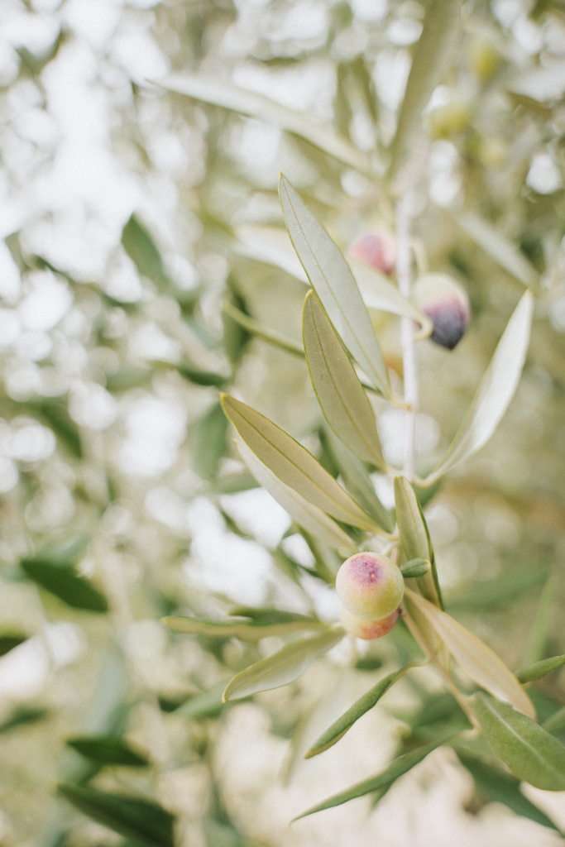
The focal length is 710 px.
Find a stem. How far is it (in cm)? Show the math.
Position in the image: (407, 328)
Edges: (404, 194), (409, 481)
Span in pixels = √((409 - 404)² + (481 - 194)²) = 287 px
Actual span ≈ 7.3 cm
Depth = focal length × actual span / span in pixels = 710 × 7.3 / 287 = 18.1 cm
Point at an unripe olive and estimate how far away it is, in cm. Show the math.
Position in the image: (443, 308)
Edges: (430, 274), (457, 343)
Span in pixels = √((457 - 430)² + (343 - 274)²) = 74 px
Actual span ≈ 2.0 cm
Depth = focal length × actual span / span in pixels = 710 × 2.0 / 74 = 19.2 cm
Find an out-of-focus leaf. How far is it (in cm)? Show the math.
Position in the image: (332, 286)
Edges: (280, 176), (389, 394)
Span in pixels = √((389 - 280)² + (394 - 176)²) = 244 px
Actual span ≈ 5.2 cm
Depth = focal length × actual span / span in pixels = 710 × 5.2 / 244 = 15.1 cm
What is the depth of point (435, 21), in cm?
19.5
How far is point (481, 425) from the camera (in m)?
0.16
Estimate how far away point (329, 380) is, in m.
0.15
